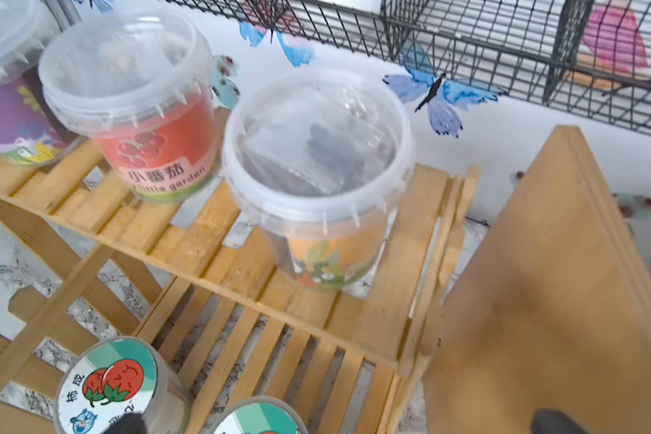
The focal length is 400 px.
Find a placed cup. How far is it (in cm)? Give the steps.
Position in the image: (125, 70)
Edge pixels: (97, 144), (203, 37)
Size in pixels = √((203 − 97)² + (144 − 37)²) = 151 px
True size ≈ 6.1 cm
Distance = focal length × true size ÷ size in pixels = 400 × 6.1 ÷ 151 = 16.2 cm
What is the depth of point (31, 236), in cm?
29.5
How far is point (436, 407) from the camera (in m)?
0.377
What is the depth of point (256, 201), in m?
0.131
